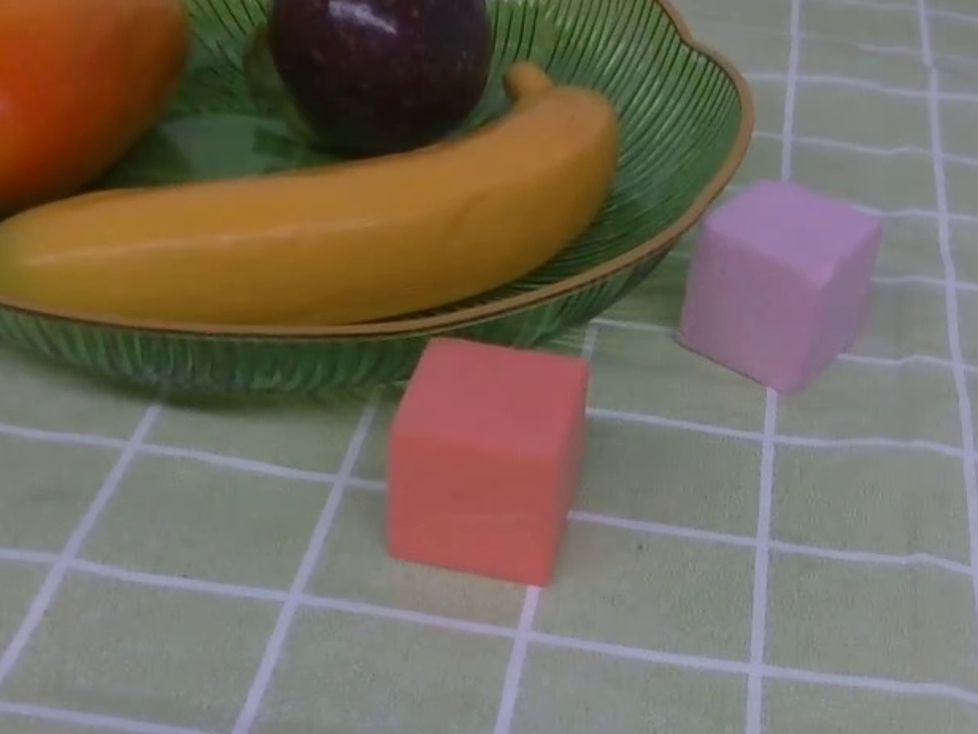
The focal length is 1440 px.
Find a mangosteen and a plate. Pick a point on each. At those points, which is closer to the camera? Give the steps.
Mangosteen: at (378, 46), depth ~ 37.5 cm
Plate: at (275, 347), depth ~ 30.7 cm
Compare the depths: 30.7 < 37.5
Closer: plate
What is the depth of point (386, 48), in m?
0.375
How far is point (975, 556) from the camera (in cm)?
31.7
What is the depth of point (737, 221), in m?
0.347
